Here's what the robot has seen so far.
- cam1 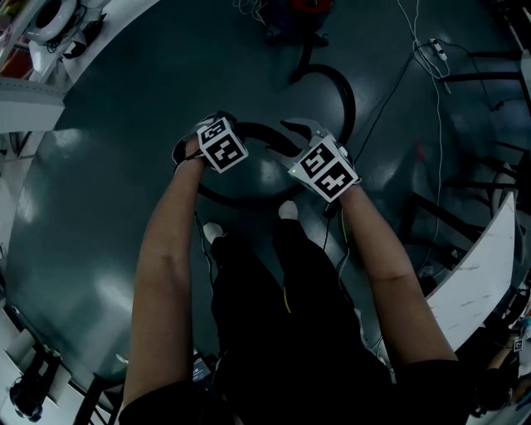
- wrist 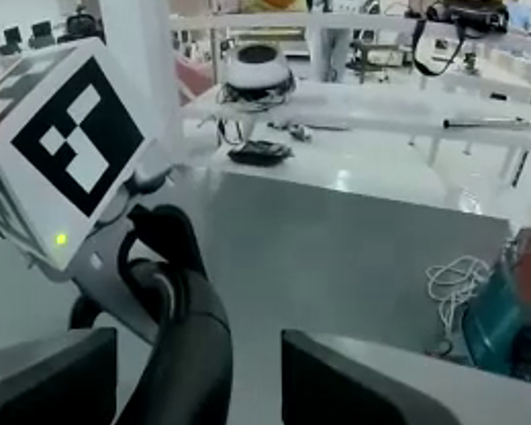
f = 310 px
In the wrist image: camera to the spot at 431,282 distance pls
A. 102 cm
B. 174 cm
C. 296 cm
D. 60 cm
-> A
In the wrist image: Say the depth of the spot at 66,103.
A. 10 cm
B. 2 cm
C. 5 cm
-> A
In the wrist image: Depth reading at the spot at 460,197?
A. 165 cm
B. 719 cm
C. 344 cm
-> A
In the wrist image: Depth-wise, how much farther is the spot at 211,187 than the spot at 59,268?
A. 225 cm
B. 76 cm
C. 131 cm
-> C
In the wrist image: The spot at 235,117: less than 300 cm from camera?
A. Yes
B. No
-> A
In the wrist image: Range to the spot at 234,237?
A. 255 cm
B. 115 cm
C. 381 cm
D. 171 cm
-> B
